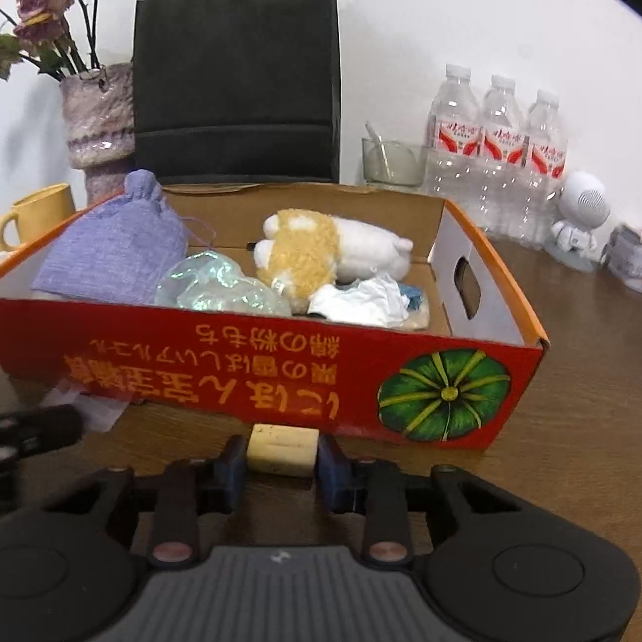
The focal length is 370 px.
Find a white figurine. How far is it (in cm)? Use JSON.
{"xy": [578, 213], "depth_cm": 34.0}
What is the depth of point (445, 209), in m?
0.29
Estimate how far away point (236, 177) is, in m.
0.40
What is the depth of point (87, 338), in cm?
16.8
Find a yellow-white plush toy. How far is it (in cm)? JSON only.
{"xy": [321, 248], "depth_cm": 24.7}
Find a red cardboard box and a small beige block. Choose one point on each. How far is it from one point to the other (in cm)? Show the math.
Red cardboard box: pixel (261, 376), depth ~ 16.1 cm
Small beige block: pixel (281, 445), depth ~ 15.4 cm
Difference across the image ~ 3.1 cm
Depth difference = 16.1 - 15.4 = 0.7 cm
Total distance = sqrt(difference across the image**2 + depth difference**2) = sqrt(3.1**2 + 0.7**2) = 3.2 cm
